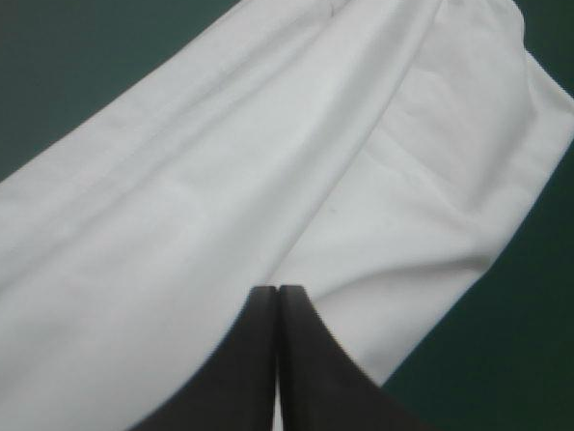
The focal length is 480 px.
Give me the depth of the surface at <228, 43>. 239 mm.
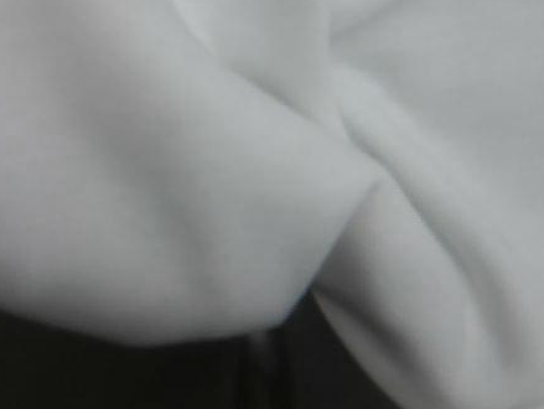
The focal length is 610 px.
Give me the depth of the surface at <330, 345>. 93 mm.
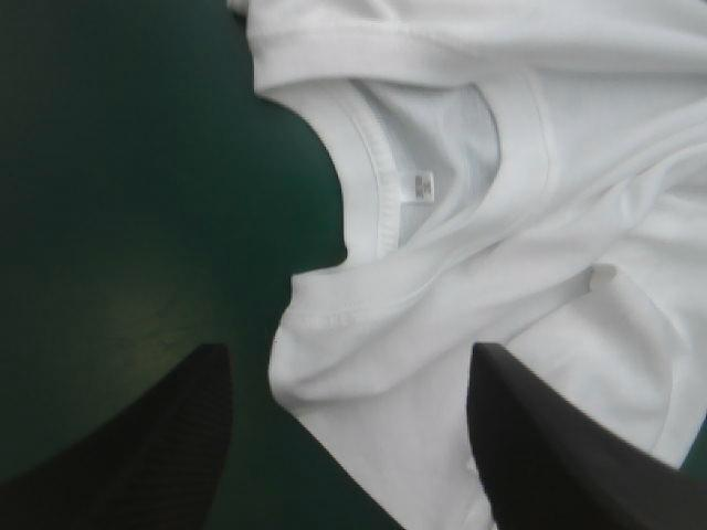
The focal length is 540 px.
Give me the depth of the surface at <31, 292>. 257 mm.
